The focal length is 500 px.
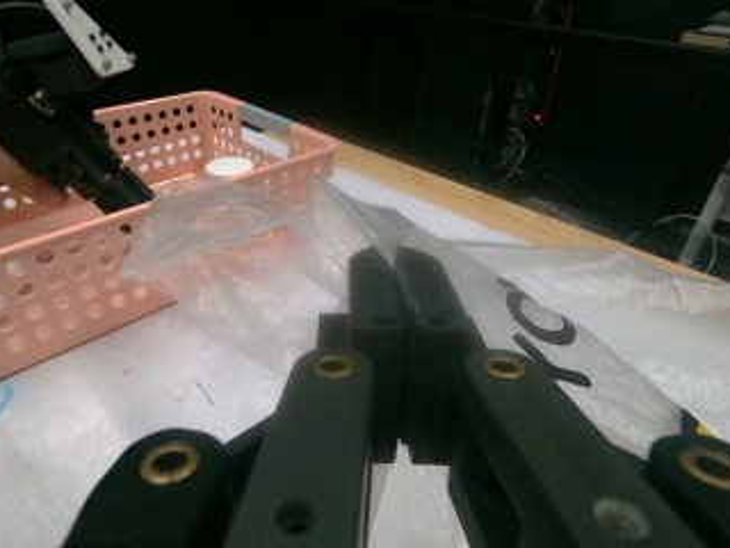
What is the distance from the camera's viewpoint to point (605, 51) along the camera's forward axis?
3.088 feet

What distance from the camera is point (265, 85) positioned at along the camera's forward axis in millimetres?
1284

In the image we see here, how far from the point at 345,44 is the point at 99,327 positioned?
125.4 cm

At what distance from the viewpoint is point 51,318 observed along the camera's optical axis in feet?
0.92

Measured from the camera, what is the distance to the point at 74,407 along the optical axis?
26.7 centimetres

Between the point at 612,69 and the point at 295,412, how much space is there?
6.251ft

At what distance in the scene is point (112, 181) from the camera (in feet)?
1.11

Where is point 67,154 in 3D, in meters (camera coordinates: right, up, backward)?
(-0.190, 0.076, -0.309)

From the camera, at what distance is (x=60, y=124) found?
1.086 feet

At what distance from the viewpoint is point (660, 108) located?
4.983ft

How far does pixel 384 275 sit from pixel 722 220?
1.71 m

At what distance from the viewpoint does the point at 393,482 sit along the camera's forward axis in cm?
23.3

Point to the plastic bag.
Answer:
(598, 332)

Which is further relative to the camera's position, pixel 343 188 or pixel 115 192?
pixel 343 188

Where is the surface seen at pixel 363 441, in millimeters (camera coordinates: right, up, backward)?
(0, -19, -57)

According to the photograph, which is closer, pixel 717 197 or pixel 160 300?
pixel 160 300

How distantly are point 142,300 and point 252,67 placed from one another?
1054 millimetres

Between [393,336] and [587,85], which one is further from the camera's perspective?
[587,85]
